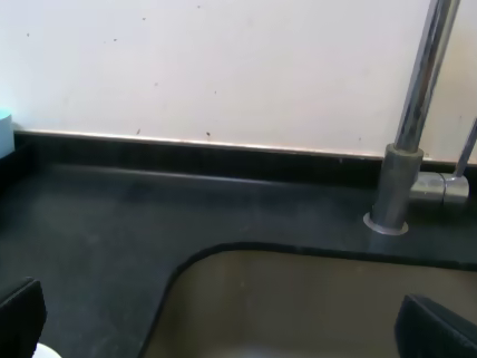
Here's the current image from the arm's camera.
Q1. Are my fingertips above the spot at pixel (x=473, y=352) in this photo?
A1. Yes.

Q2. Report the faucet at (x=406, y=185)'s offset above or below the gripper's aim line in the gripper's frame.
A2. Move the gripper 10.2 cm down.

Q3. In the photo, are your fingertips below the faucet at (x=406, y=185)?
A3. Yes.

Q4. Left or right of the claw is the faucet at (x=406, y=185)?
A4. The faucet at (x=406, y=185)? right.

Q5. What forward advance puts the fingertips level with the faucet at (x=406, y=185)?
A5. 24.9 cm forward.

